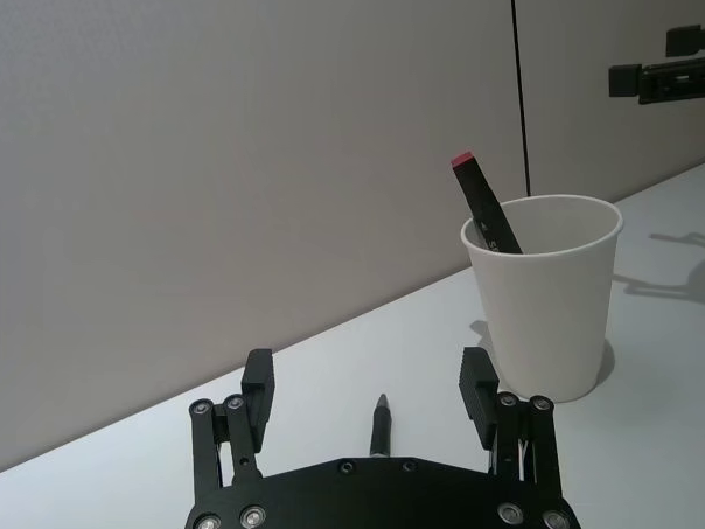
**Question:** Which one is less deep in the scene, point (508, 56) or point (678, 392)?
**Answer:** That would be point (678, 392).

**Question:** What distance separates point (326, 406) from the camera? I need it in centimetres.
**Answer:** 34.3 centimetres or so.

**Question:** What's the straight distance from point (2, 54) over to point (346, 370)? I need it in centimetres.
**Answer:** My estimate is 32.0 centimetres.

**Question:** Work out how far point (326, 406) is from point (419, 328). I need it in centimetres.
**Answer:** Estimated: 11.2 centimetres.

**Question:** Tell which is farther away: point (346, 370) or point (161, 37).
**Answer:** Point (346, 370), by depth.

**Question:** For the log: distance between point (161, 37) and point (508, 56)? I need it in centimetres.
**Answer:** Somewhere around 30.2 centimetres.

